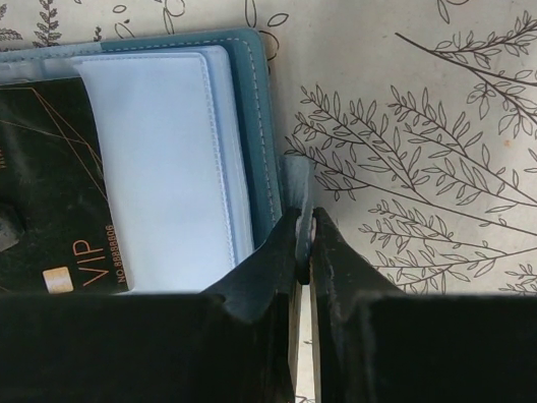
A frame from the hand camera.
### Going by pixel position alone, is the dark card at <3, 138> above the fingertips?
Yes.

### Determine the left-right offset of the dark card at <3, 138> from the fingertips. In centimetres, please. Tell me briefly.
Roughly 10.0 cm to the left.

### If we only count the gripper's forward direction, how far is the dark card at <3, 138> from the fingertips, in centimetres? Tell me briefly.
1.7 cm or so.

